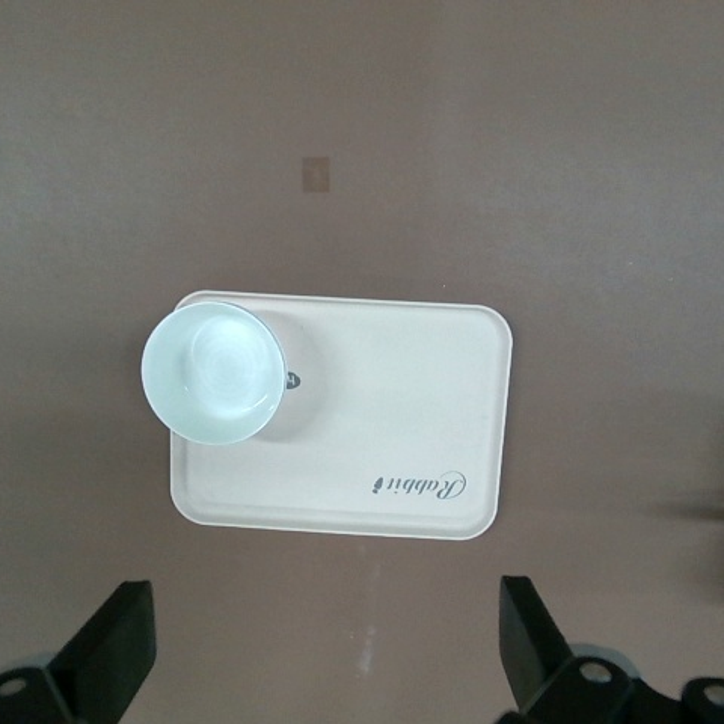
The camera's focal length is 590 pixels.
Along where the gripper points, the separation between its tips and the cup located at (216,376) is 36.3 centimetres.
To line up with the cup located at (216,376), the gripper must shift left.
